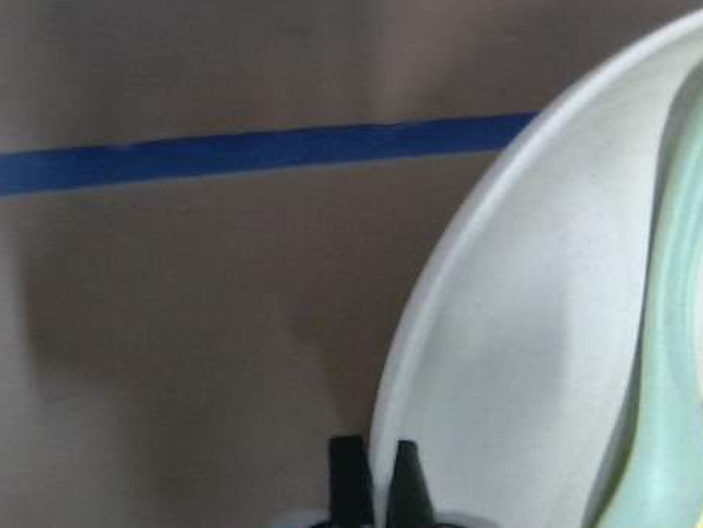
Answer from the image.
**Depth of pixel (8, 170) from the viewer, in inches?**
6.5 inches

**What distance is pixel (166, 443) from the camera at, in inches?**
7.6 inches

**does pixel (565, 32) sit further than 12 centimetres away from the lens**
Yes

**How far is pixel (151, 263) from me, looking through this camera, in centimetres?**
18.2 centimetres

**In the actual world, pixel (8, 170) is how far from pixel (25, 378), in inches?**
2.1 inches

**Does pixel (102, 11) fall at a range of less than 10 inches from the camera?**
Yes

